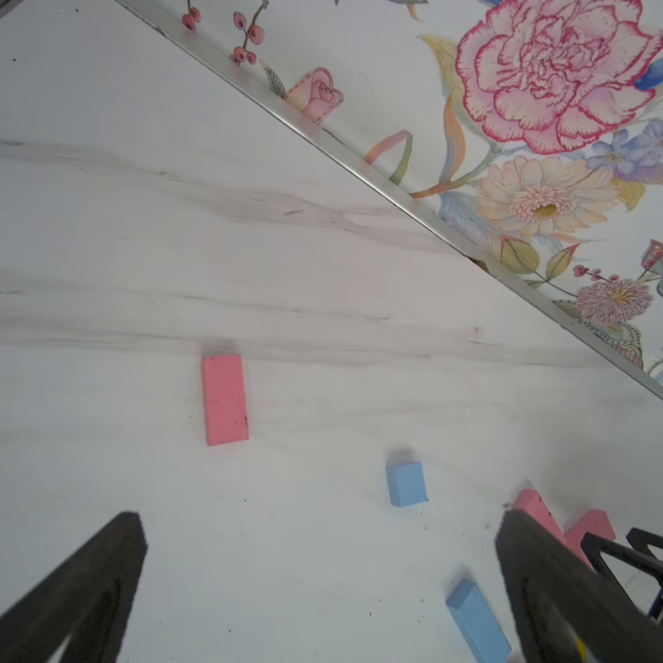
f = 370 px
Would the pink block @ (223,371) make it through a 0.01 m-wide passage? no
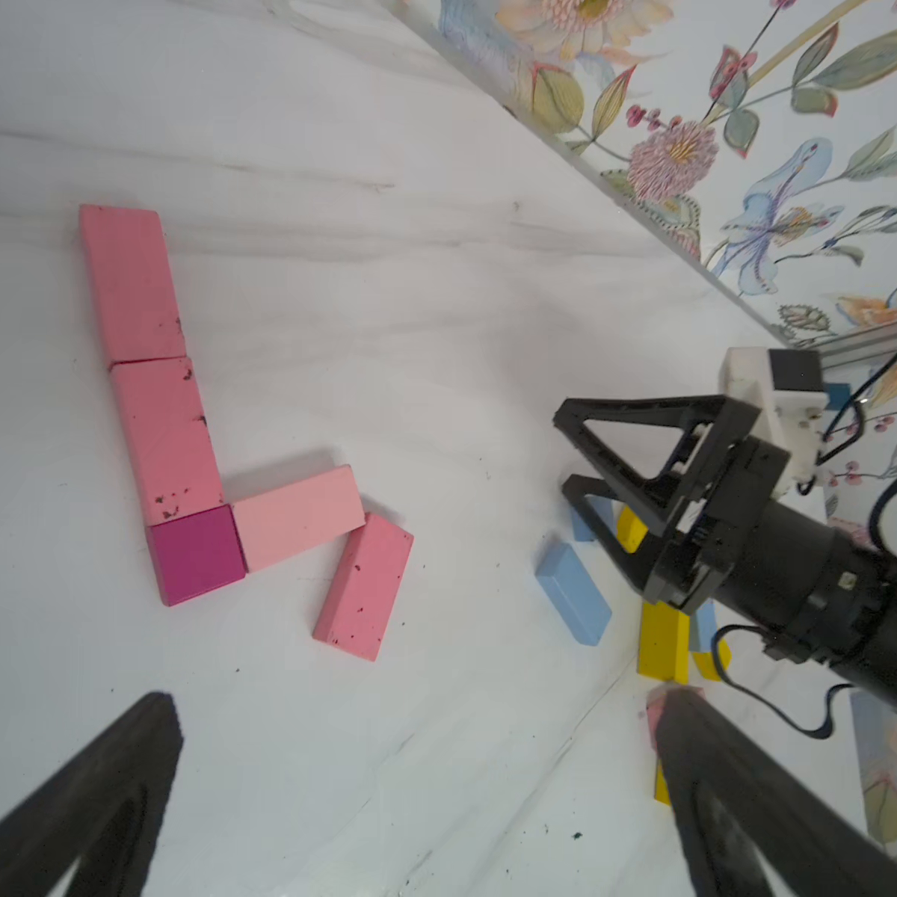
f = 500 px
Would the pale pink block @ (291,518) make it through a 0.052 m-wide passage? yes
